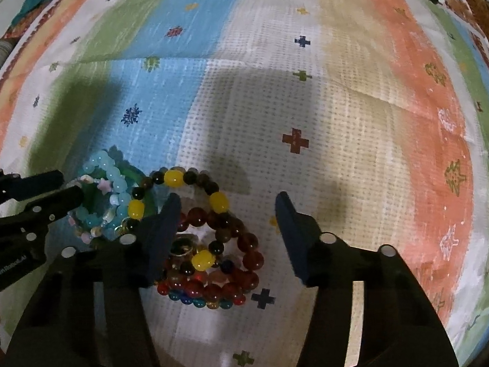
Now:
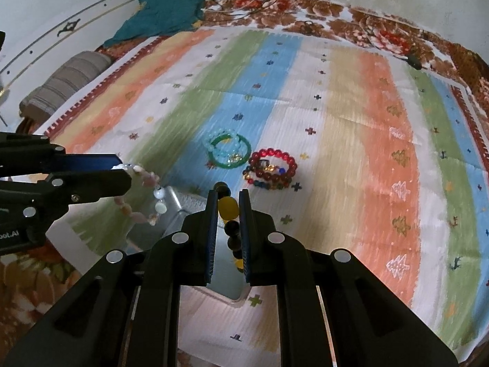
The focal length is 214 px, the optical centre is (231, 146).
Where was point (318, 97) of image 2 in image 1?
[304, 42]
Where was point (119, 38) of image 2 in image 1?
[25, 11]
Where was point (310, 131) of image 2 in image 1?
[295, 140]
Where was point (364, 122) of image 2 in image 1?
[402, 101]
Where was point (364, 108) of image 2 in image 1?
[395, 67]
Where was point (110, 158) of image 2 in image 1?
moved
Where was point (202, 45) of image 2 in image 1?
out of view
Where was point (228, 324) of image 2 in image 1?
out of view
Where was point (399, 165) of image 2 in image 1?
[453, 195]
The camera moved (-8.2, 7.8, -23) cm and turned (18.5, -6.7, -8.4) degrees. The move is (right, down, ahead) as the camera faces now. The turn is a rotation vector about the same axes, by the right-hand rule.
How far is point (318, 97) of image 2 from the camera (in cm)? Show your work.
Match in image 1: (304, 42)
Lens distortion: too large to triangulate
Depth by eye ≈ 43.1 cm
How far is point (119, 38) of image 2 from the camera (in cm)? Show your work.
Match in image 1: (25, 11)
Lens distortion: too large to triangulate
Depth by eye ≈ 80.6 cm
